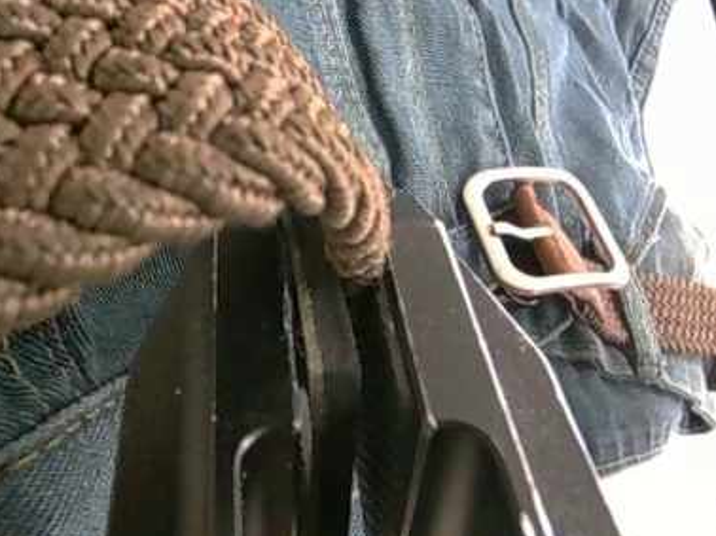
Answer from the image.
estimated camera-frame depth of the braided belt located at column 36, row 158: 53 mm
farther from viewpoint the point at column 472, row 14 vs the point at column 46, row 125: the point at column 472, row 14
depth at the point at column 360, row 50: 224 mm
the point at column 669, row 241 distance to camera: 351 mm
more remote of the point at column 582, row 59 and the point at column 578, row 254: the point at column 582, row 59
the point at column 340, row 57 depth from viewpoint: 213 mm
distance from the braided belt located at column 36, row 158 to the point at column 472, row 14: 242 mm
